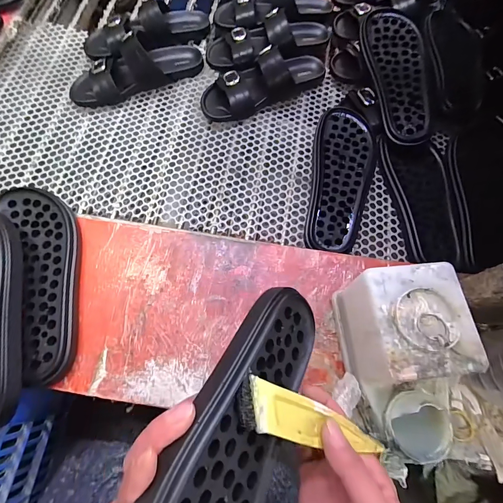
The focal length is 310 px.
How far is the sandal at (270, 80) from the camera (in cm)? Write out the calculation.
Opposite edges: (202, 112), (319, 58)
Physical size ≈ 23.9 cm
Size in the image = √((319 − 202)² + (112 − 58)²) = 129 px
Depth = focal length × physical size ÷ size in the image = 310 × 23.9 ÷ 129 = 57.4 cm
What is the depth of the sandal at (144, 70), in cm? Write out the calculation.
Opposite edges: (69, 98), (200, 51)
Physical size ≈ 26.1 cm
Size in the image = √((200 − 69)² + (98 − 51)²) = 139 px
Depth = focal length × physical size ÷ size in the image = 310 × 26.1 ÷ 139 = 58.2 cm
